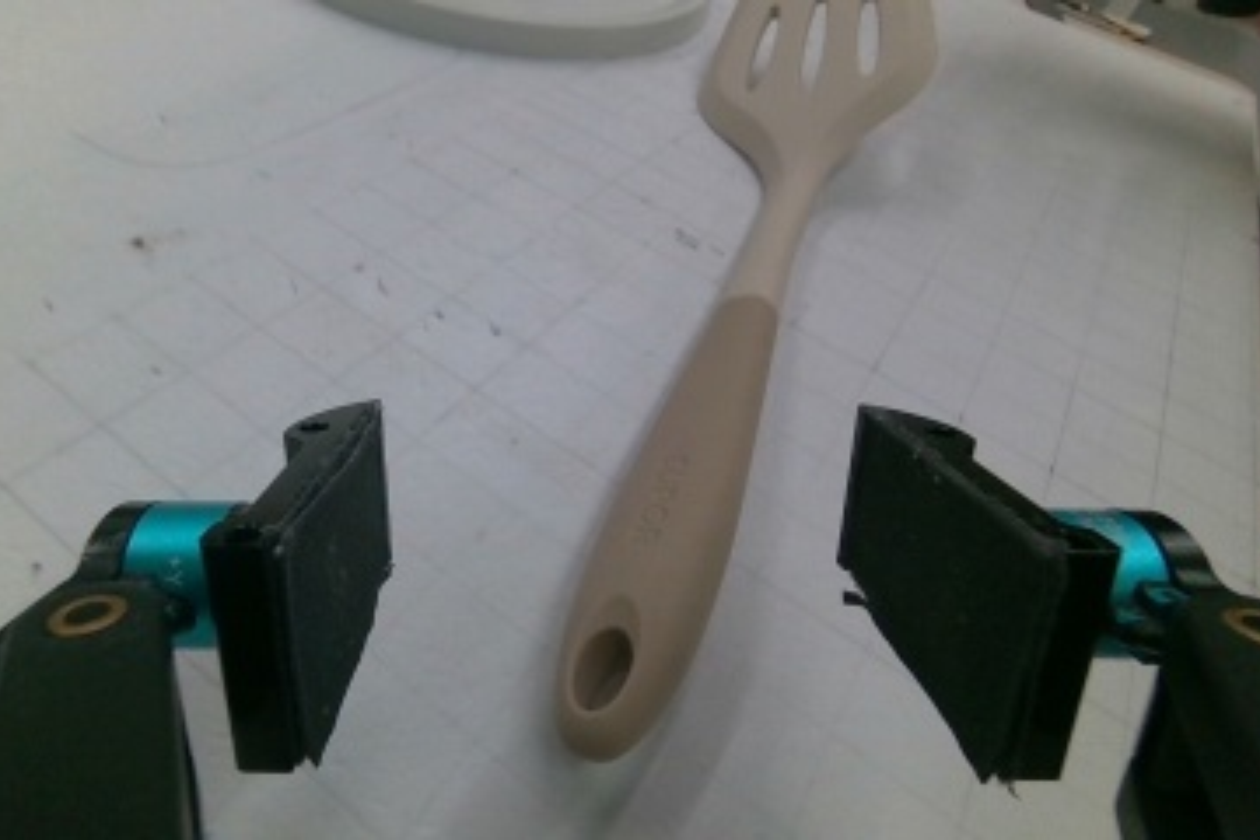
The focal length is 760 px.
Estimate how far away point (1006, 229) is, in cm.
26.6
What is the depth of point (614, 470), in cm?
16.4
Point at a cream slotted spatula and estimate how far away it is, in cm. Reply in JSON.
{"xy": [824, 61], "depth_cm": 25.9}
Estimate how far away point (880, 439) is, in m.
0.097
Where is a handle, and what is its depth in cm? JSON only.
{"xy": [652, 575], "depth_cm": 12.9}
